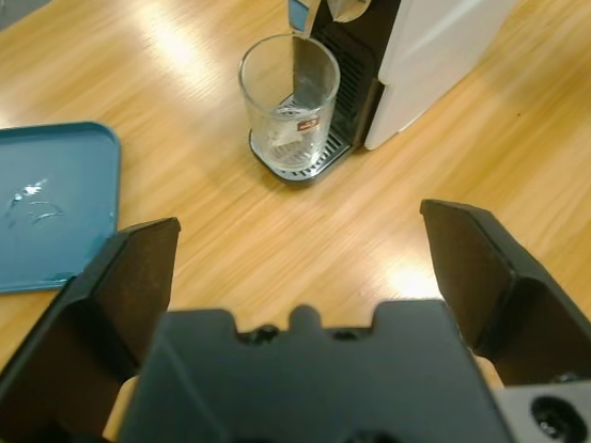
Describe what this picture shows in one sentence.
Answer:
A dark gripper is poised over a wooden table where a clear glass stands on the drip tray of a white and black coffee machine, with a teal tray to the left.
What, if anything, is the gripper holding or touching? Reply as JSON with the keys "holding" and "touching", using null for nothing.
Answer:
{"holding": null, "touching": null}
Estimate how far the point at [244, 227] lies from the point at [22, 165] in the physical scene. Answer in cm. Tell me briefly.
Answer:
Around 23.5 centimeters, point to point.
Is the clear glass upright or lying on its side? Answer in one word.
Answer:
Upright
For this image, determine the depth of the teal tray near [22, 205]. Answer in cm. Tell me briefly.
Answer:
It's roughly 30.8 centimeters from the lens.
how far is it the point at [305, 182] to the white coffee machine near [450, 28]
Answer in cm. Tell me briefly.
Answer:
~15.8 centimeters
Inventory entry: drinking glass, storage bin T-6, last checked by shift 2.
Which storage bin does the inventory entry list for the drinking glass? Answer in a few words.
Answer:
Bin T-6
